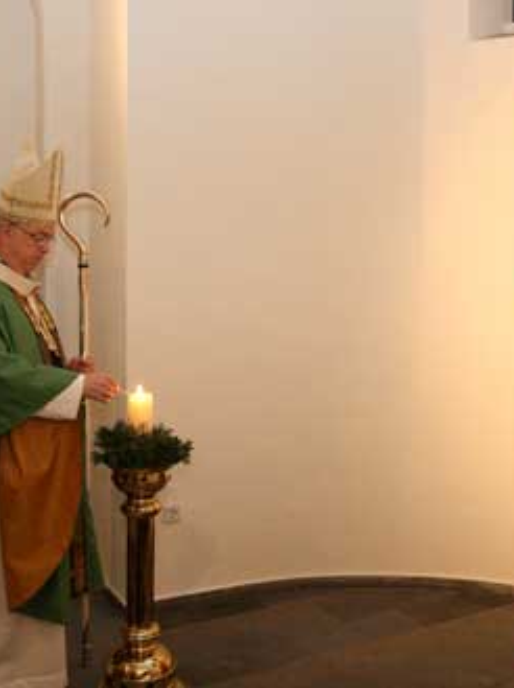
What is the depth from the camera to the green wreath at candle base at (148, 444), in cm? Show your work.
Edges: (93, 444), (193, 445)
Physical size across the view ≈ 34.2 cm
Size in the image = √((193 - 93)² + (445 - 444)²) = 100 px
Focal length ≈ 980 px
Depth = focal length × physical size / size in the image = 980 × 34.2 / 100 = 335.2 cm
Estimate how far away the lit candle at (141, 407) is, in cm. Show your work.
Edges: (140, 384), (140, 429)
Physical size across the view ≈ 15.5 cm
Size in the image = 429 - 384 = 45 px
Depth = focal length × physical size / size in the image = 980 × 15.5 / 45 = 337.6 cm
